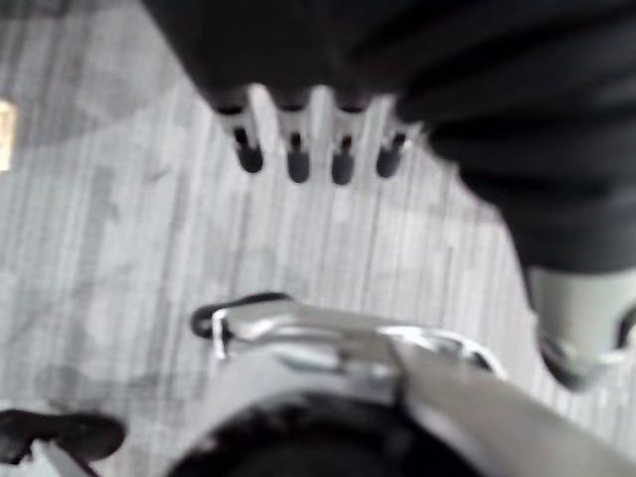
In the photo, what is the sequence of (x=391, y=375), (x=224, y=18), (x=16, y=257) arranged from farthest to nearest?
(x=16, y=257)
(x=391, y=375)
(x=224, y=18)

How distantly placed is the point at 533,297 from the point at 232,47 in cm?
10.7

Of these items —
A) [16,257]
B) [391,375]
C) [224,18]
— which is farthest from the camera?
[16,257]

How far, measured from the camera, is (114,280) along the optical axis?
0.556 metres

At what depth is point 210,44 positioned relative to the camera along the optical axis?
0.226 ft

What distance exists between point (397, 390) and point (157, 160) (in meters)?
0.595

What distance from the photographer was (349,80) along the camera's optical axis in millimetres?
73

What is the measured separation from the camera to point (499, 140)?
6.4 centimetres

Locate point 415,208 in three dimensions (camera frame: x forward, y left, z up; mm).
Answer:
(660, -197, 87)

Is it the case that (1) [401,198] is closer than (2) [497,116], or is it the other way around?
(2) [497,116]

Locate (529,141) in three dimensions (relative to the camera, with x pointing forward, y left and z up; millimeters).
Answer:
(60, -40, 21)

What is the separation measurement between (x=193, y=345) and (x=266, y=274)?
0.632 ft

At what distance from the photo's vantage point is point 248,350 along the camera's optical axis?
0.215 metres

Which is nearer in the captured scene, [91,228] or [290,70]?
[290,70]

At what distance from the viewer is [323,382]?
0.158 metres

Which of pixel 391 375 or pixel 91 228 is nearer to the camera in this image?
pixel 391 375

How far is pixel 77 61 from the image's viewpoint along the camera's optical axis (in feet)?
1.788

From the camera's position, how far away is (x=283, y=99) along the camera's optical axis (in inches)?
3.53

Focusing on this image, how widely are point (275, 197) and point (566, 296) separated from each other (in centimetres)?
55.2

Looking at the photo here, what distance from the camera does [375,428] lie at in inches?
5.37

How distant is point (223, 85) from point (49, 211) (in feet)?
2.158

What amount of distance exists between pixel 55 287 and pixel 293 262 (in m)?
0.429

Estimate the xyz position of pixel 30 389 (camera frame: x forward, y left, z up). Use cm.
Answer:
(53.2, 53.0, -25.3)
